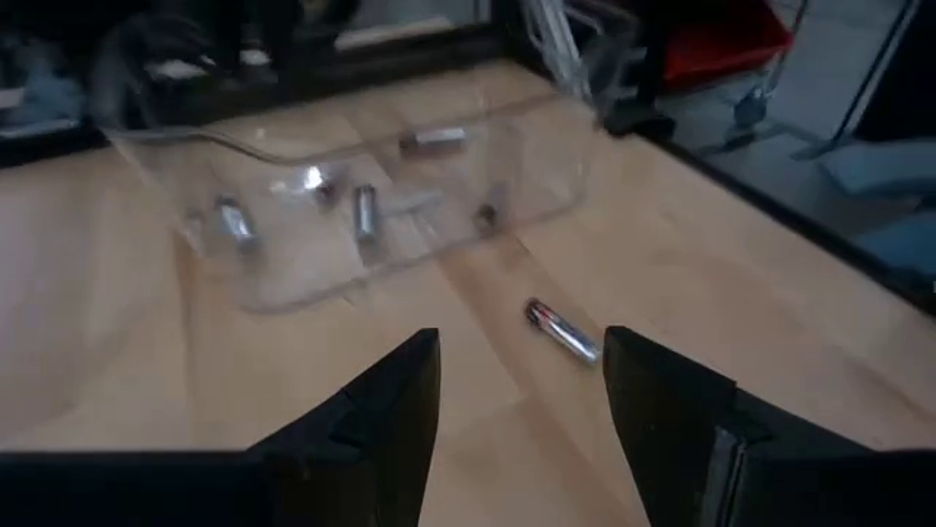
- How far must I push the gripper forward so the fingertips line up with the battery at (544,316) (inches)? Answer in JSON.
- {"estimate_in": 4.3}
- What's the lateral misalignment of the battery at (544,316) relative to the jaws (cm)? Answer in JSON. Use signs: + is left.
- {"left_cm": -2.5}
